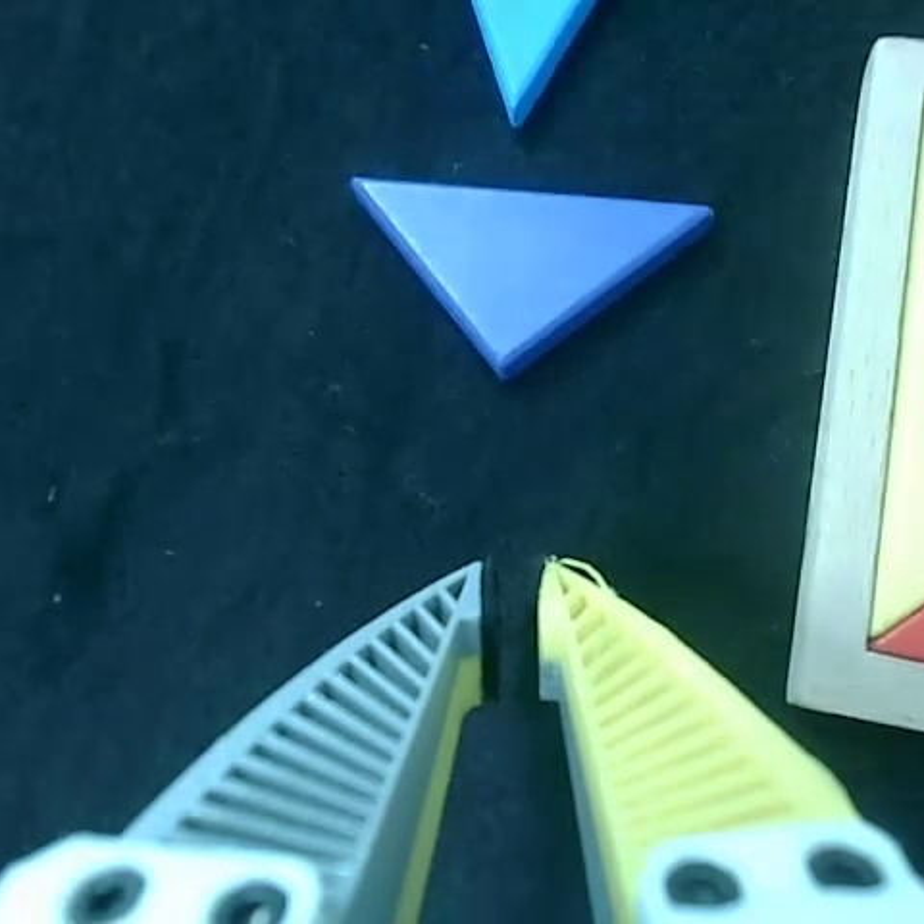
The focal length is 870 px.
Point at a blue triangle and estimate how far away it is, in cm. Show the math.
Pixel: (522, 264)
Edge pixels: (518, 371), (532, 193)
Span in pixels = sqrt((532 - 518)**2 + (371 - 193)**2) = 179 px
True span ~ 3.2 cm
Depth = focal length * true span / span in pixels = 870 * 3.2 / 179 = 15.6 cm
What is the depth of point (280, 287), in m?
0.164
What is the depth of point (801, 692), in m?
0.138
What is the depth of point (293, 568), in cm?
15.2
